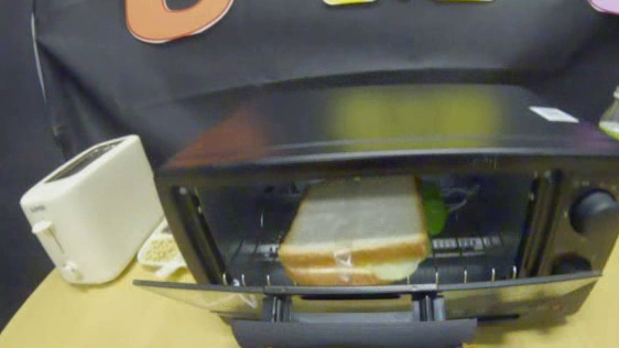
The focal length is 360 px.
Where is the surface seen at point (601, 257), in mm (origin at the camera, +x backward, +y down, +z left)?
(-179, 61, -203)

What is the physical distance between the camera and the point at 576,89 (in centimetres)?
61.8

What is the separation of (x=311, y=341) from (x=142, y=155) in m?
0.493

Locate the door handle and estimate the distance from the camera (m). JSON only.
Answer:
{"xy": [357, 344], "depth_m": 0.133}

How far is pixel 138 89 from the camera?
77.3cm

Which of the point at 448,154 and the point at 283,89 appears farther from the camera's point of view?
the point at 283,89

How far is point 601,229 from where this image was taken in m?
0.164

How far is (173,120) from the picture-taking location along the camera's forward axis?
78.9 cm

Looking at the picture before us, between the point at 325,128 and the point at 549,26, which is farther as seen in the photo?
the point at 549,26

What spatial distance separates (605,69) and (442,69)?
0.415 metres

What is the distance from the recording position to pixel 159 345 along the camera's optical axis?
301mm

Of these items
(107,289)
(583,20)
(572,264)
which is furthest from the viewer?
(583,20)

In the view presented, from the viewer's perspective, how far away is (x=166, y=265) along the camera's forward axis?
1.394ft

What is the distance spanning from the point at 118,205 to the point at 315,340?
17.02 inches

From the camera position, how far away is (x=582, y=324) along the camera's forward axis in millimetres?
218

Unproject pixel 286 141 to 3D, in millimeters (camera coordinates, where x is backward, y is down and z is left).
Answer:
(-236, -25, 15)

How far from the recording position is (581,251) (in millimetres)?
181

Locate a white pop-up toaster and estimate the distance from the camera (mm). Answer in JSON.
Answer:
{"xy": [91, 208], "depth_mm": 414}

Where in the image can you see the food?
(357, 234)

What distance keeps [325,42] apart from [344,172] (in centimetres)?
59.0
